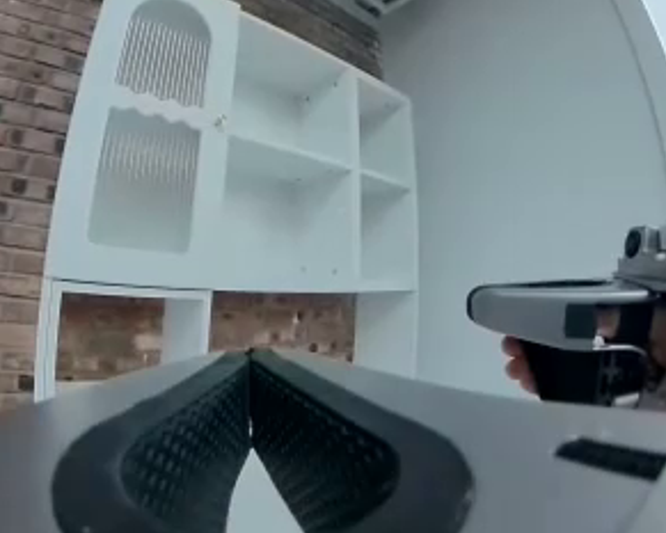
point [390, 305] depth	116.9 centimetres.
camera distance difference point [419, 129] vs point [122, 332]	63.7 centimetres.
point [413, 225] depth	110.3 centimetres.
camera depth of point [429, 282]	140.9 centimetres.
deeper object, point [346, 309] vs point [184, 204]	Point [346, 309].
